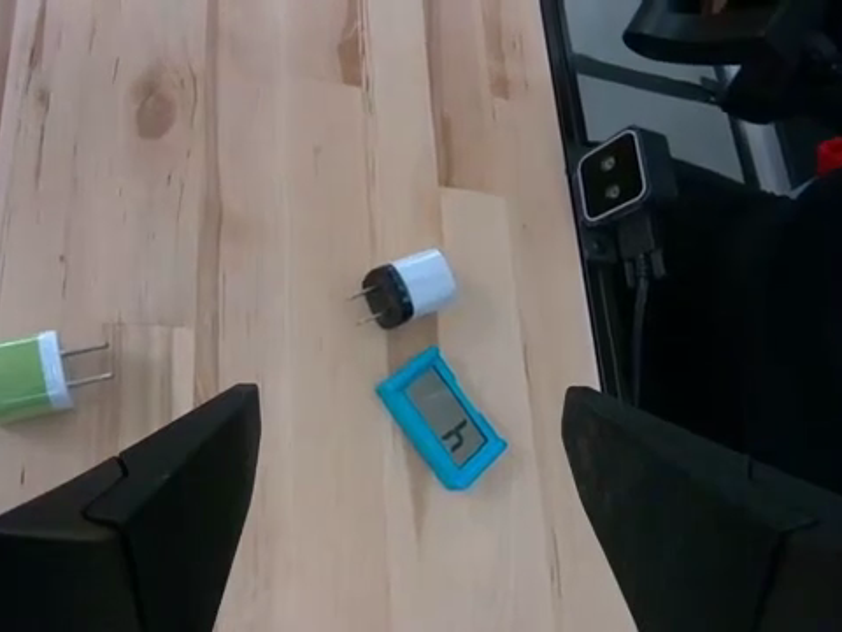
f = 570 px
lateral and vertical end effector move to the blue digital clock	Right by 4 centimetres / down by 9 centimetres.
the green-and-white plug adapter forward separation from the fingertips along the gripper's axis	9 centimetres.
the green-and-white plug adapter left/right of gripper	Left.
